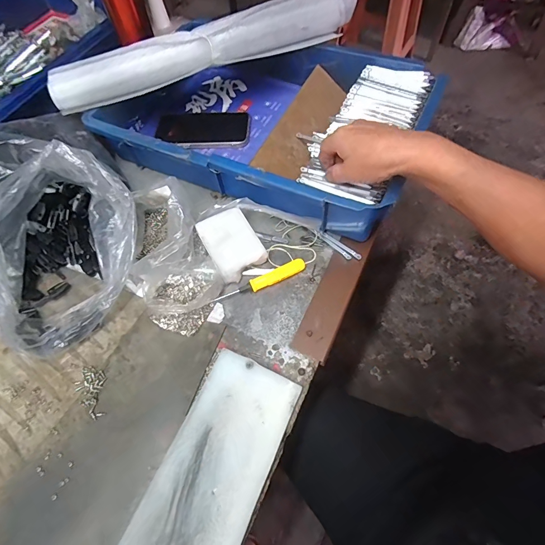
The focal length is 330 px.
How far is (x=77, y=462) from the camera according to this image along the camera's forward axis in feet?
1.049

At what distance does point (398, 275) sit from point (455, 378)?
340mm

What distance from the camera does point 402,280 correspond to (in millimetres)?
1073

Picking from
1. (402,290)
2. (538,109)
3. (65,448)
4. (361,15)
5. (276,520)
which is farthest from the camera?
(361,15)

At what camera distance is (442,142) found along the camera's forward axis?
292 millimetres

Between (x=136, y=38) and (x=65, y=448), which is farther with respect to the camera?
(x=136, y=38)

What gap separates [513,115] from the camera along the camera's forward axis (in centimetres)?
146.5

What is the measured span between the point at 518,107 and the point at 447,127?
35.9 cm

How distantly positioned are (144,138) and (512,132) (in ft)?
4.817

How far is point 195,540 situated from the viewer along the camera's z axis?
27.7 centimetres

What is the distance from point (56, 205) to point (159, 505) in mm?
379

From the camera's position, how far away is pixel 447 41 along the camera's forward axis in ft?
5.072

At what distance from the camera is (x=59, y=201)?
1.457 feet

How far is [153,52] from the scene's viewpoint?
1.427 ft

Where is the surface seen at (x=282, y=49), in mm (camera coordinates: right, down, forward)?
(15, -321, 481)

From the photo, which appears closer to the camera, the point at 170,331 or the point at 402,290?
the point at 170,331

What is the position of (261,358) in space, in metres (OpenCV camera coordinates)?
(-0.012, 0.092, 0.356)

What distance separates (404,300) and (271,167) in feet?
2.535

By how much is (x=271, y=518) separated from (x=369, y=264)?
75.0 centimetres

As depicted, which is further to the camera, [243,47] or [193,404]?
[243,47]

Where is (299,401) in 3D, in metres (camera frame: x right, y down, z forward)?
(0.027, 0.129, 0.334)

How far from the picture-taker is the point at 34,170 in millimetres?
333

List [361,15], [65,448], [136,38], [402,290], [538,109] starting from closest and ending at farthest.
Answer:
[65,448] < [136,38] < [402,290] < [538,109] < [361,15]
